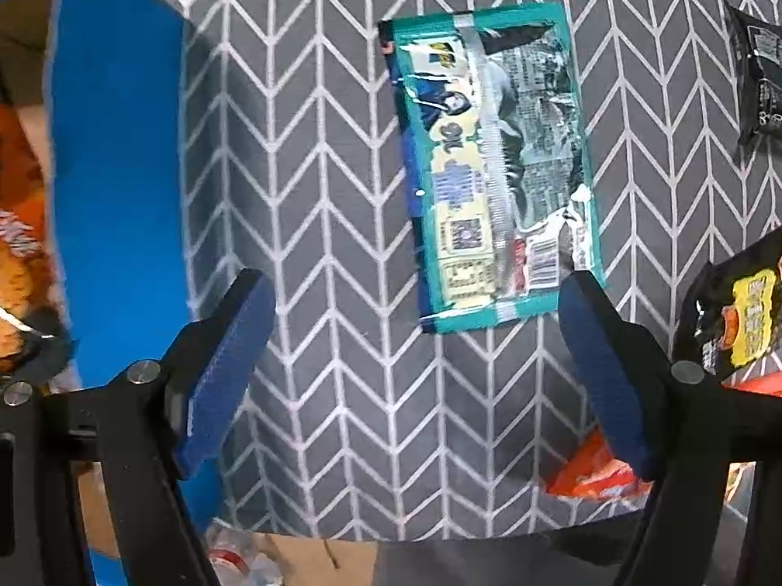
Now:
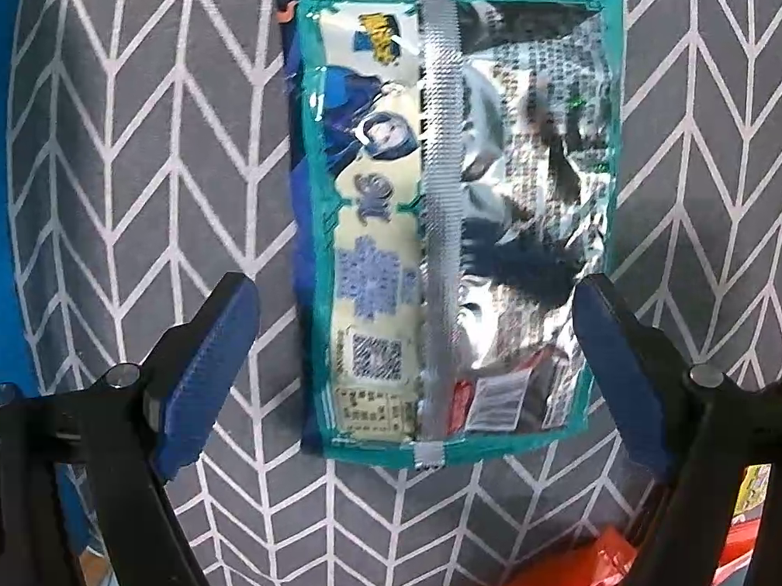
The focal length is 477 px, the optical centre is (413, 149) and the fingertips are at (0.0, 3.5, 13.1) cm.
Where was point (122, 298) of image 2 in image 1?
[284, 244]
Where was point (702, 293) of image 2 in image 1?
[660, 185]
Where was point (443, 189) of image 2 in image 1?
[488, 125]
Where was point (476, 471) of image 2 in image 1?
[540, 333]
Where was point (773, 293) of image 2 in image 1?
[714, 182]
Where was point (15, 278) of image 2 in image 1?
[184, 254]
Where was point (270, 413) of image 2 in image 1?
[396, 308]
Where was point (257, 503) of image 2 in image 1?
[384, 401]
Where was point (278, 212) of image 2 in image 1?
[392, 164]
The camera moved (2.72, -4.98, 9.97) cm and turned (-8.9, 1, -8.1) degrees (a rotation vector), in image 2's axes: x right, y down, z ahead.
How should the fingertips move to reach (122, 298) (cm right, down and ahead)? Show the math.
Same point in image 1: (284, 244)
Lens distortion: too large to triangulate
Depth ≈ 13.9 cm
Right of the camera ≈ -10.2 cm
Down from the camera ≈ 5.2 cm
From the fingertips = (right, down, depth) - fingertips = (-10.2, 5.2, 13.9) - (0.0, 3.5, 13.1) = (-10.2, 1.7, 0.8) cm
Would the fingertips close on that exact spot? no
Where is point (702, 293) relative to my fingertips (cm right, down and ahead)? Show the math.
Same point in image 1: (660, 185)
Lens distortion: too large to triangulate
Depth ≈ 14.1 cm
Right of the camera ≈ 10.2 cm
Down from the camera ≈ 5.1 cm
From the fingertips = (right, down, depth) - fingertips = (10.2, 5.1, 14.1) - (0.0, 3.5, 13.1) = (10.2, 1.6, 1.0) cm
Would the fingertips close on that exact spot? no
